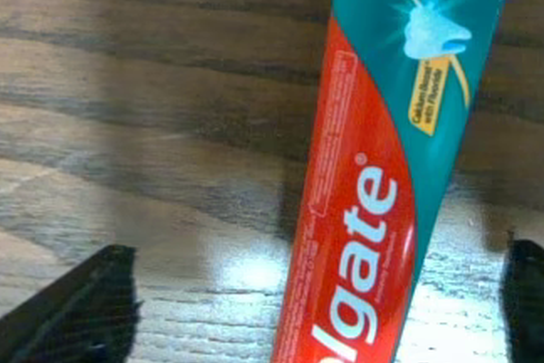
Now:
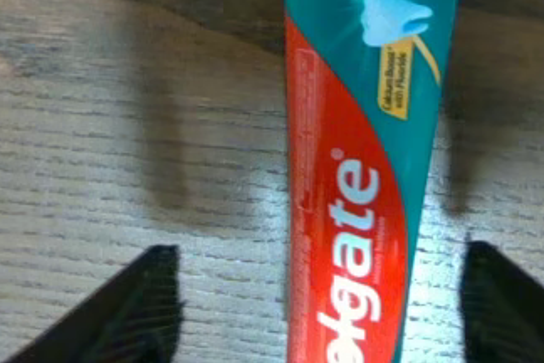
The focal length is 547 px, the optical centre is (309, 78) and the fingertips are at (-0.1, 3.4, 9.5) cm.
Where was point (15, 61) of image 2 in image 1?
[60, 252]
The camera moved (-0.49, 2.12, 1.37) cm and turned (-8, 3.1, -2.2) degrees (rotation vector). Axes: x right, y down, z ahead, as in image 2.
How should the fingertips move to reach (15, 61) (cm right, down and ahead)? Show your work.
In image 1: (60, 252)
Lens distortion: small
Corrected for the turn = (60, 252) rotated by (8, -3.1, 2.2) degrees = (27, 164)
Shift in y = 164 - 61 = 103 px
Pixels from centre = 164 - 78 = 86 px
Depth = (focal length · move down - pixels from centre · move ahead) / shift = (547 · 2.12 - 86 · 1.37) / 103 = (1159.64 - 117.82) / 103 = 1041.82 / 103 = 10.1 cm
Right of the camera = (x - centre x) · depth / focal length = (15 - 309) · 10.1 / 547 = -5.4 cm
Down from the camera = (y - centre y) · depth / focal length = (61 - 78) · 10.1 / 547 = -0.3 cm
From the fingertips = (right, down, depth) - fingertips = (-5.4, -0.3, 10.1) - (-0.1, 3.4, 9.5) = (-5.3, -3.7, 0.6) cm
Between the fingers? no
